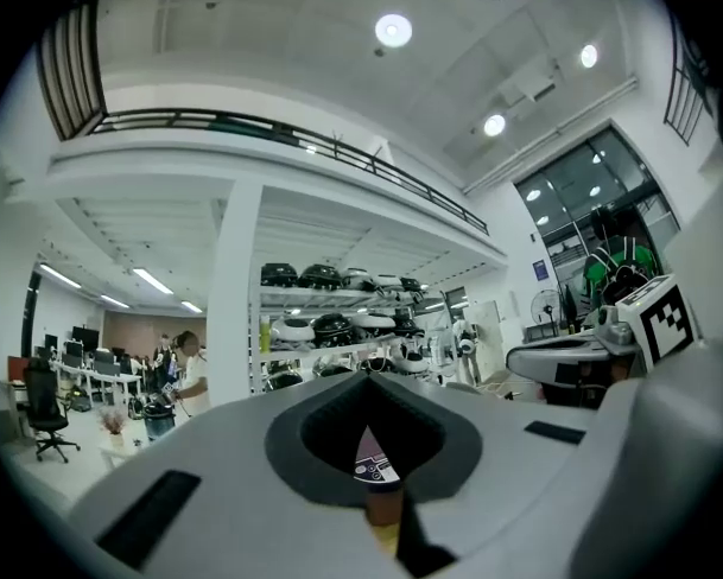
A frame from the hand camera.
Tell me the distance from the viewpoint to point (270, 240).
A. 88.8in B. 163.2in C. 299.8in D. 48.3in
A. 88.8in
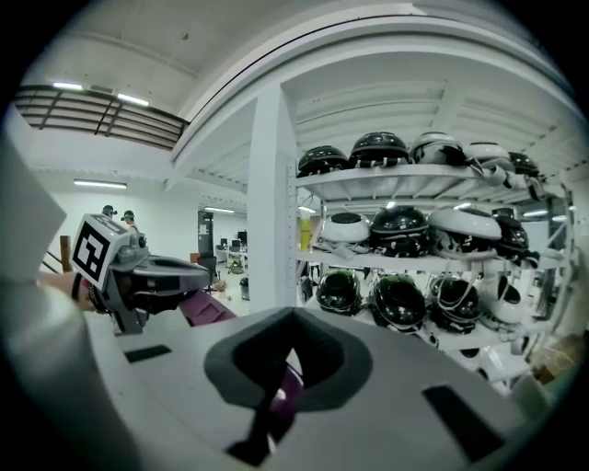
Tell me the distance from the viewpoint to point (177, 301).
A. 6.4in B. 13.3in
A. 6.4in
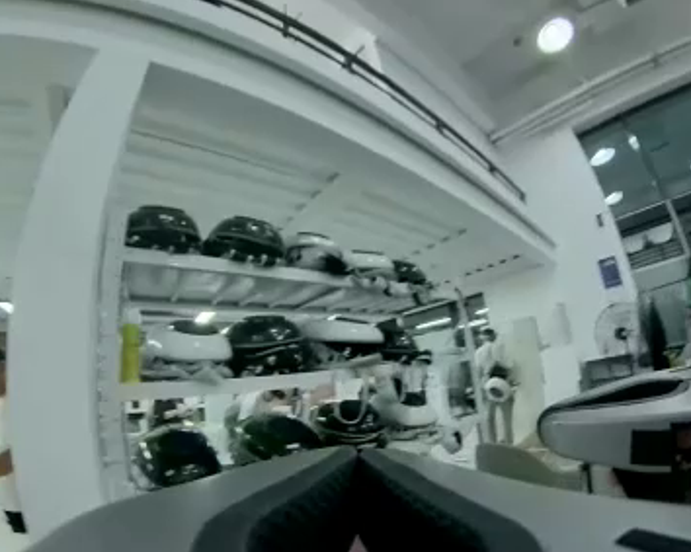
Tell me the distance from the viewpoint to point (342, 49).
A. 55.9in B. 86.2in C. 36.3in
B. 86.2in
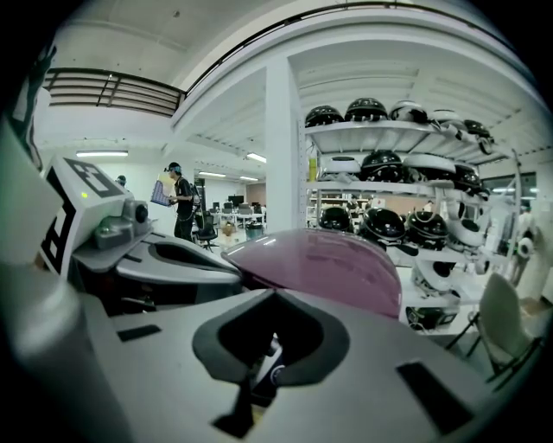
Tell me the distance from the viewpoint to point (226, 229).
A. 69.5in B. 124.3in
A. 69.5in
